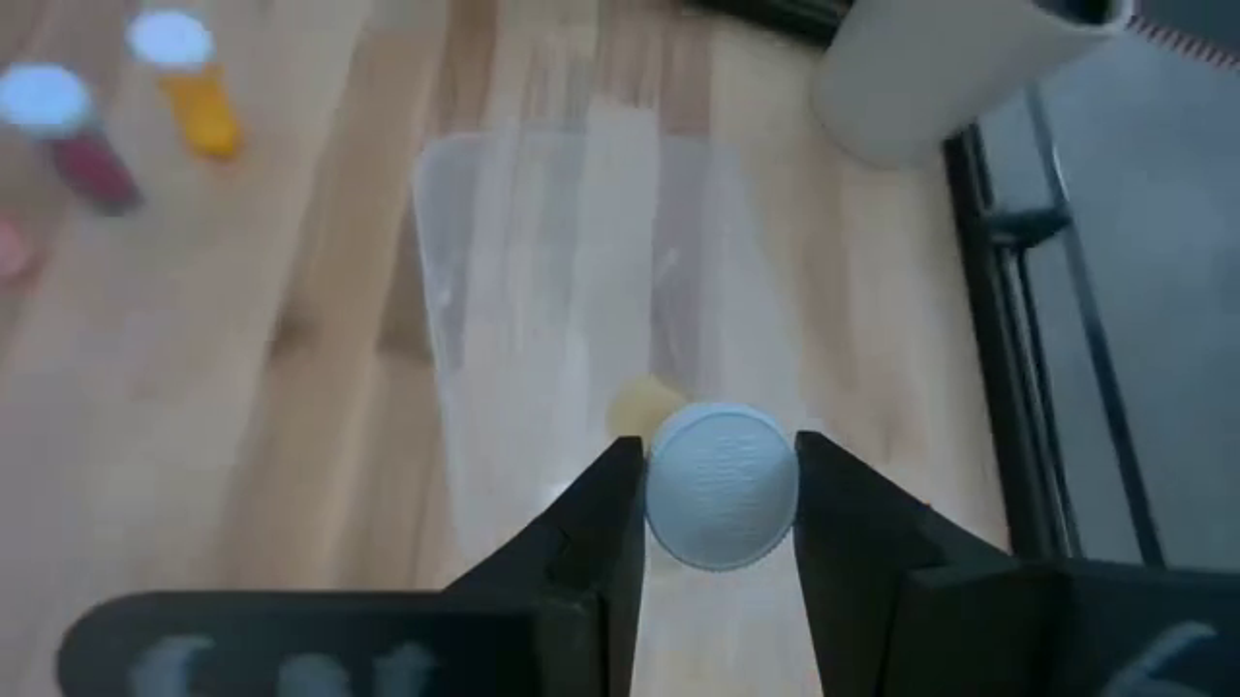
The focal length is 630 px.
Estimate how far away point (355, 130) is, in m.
0.318
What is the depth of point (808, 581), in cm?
8.1
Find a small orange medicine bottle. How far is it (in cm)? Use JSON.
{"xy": [169, 37], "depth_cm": 23.9}
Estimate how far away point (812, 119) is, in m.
0.435
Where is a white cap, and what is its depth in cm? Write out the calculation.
Pixel: (45, 95)
Endpoints: (46, 64), (46, 136)
Size in pixels = 136 − 64 = 72 px
Real size ≈ 2.5 cm
Distance = focal length × real size / size in pixels = 630 × 2.5 / 72 = 21.9 cm
